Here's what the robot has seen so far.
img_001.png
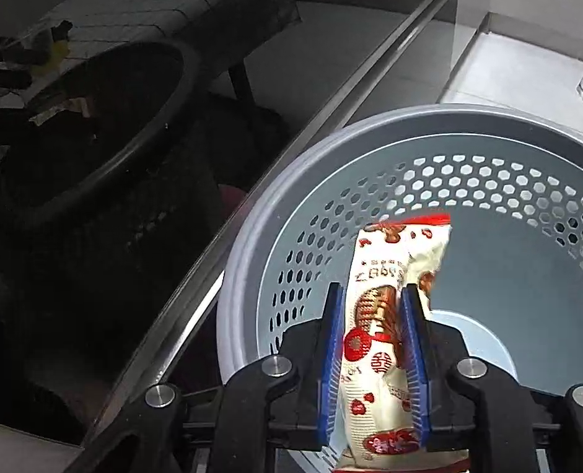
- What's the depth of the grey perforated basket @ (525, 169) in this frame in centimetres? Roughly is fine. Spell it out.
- Twenty-three centimetres.
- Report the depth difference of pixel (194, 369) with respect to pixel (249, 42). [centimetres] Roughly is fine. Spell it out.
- Six centimetres.
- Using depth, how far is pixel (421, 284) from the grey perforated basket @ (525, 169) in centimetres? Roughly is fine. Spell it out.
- Sixteen centimetres.
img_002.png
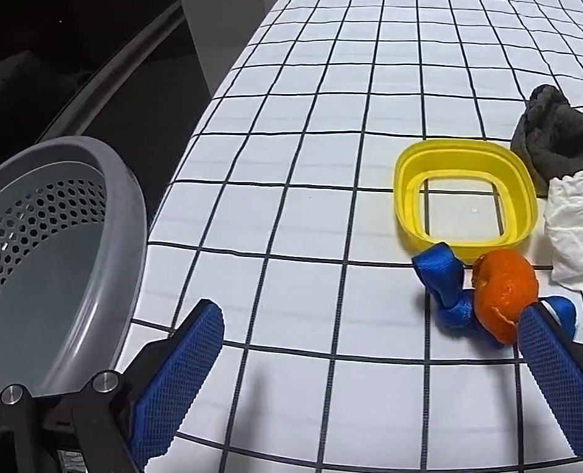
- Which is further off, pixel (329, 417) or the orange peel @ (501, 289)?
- Pixel (329, 417).
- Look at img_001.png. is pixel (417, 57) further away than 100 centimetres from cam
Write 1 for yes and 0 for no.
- 0
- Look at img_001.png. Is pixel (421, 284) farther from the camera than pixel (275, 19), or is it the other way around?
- Pixel (275, 19).
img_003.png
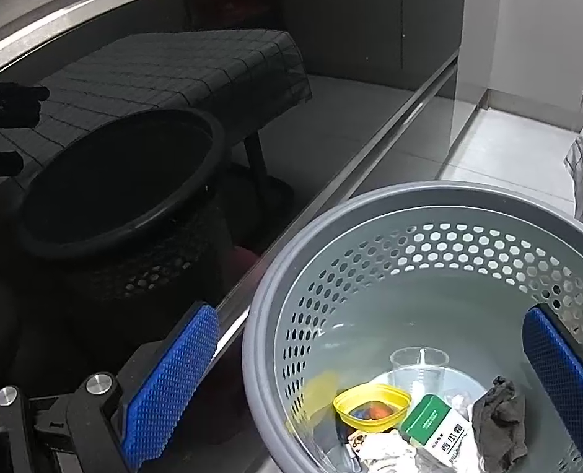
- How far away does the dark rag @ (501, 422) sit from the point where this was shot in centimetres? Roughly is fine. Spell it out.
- Thirty centimetres.
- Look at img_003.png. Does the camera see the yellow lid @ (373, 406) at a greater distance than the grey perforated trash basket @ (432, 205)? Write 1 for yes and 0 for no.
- 1
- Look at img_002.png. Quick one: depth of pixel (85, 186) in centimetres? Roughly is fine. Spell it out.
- Twenty-nine centimetres.
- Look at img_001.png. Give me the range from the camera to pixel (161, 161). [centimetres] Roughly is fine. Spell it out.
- Twenty-two centimetres.
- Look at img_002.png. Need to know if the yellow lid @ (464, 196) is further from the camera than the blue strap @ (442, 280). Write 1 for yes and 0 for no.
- 1
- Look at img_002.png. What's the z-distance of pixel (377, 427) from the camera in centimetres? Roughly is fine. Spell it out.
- Thirteen centimetres.
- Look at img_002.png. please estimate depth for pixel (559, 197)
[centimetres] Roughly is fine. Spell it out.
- Thirteen centimetres.
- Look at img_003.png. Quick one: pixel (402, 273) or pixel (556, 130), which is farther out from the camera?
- Pixel (556, 130).
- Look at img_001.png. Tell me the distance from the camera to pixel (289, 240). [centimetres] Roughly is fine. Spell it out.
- Twenty-two centimetres.
